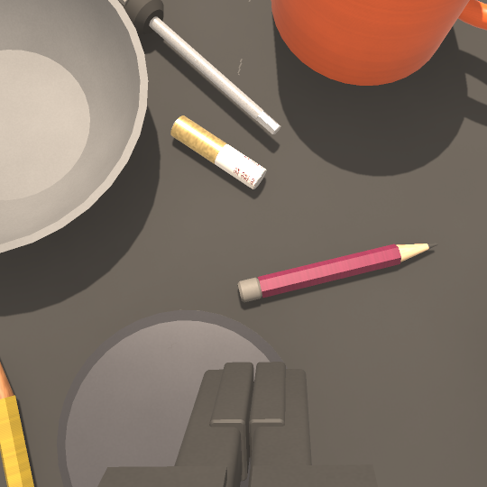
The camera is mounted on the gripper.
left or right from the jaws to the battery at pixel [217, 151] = left
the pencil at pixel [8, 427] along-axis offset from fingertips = 4.8cm
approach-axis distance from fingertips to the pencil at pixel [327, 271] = 8.5cm
